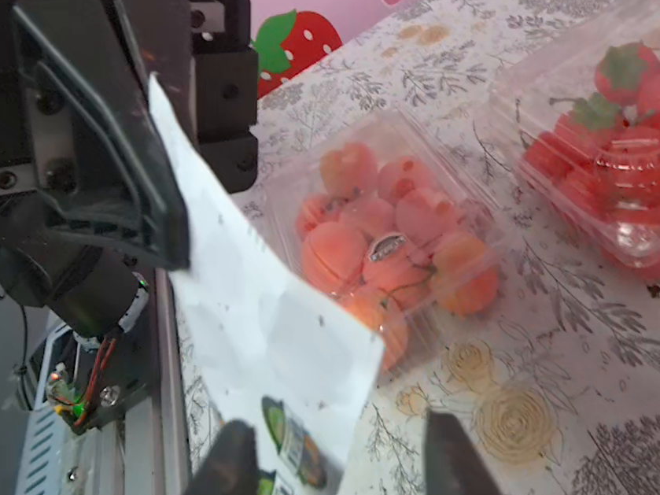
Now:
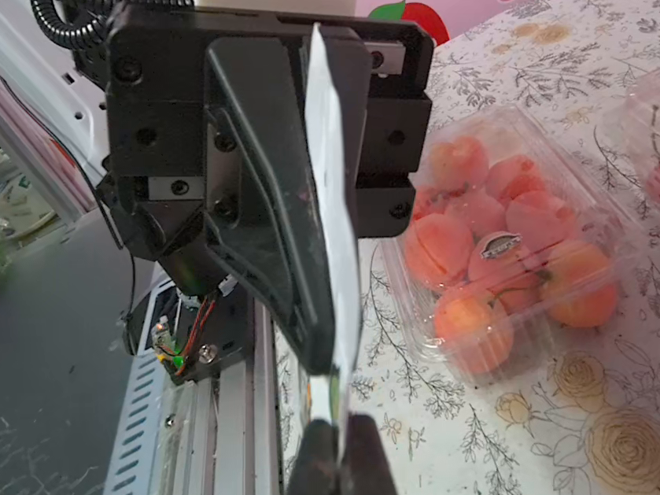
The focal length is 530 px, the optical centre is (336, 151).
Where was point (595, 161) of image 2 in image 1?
[476, 153]
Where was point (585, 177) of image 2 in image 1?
[463, 171]
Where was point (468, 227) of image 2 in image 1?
[360, 231]
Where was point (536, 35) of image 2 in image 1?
[420, 36]
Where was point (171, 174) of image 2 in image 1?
moved
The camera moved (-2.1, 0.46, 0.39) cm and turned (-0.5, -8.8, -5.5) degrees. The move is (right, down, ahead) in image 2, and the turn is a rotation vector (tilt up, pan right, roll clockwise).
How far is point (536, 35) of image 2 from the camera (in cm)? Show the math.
Match in image 1: (420, 36)
Lens distortion: small, but non-square pixels can throw off triangulation
Depth ≈ 60.9 cm
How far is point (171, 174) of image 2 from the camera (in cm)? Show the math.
Match in image 1: it moved, so can't triangulate
Depth ≈ 17.4 cm
